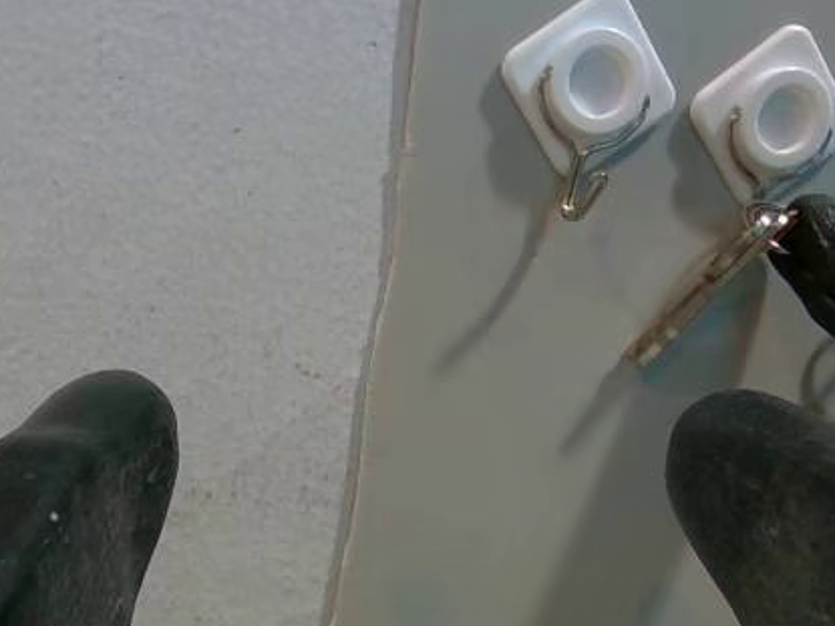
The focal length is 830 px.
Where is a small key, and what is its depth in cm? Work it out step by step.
Pixel: (769, 220)
Edges: (640, 365), (779, 206)
Size in the image = √((779 - 640)² + (365 - 206)²) = 211 px
Real size ≈ 6.5 cm
Depth = focal length × real size / size in the image = 830 × 6.5 / 211 = 25.6 cm
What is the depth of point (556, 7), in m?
0.239
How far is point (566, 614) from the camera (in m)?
0.281
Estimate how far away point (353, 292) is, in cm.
24.7
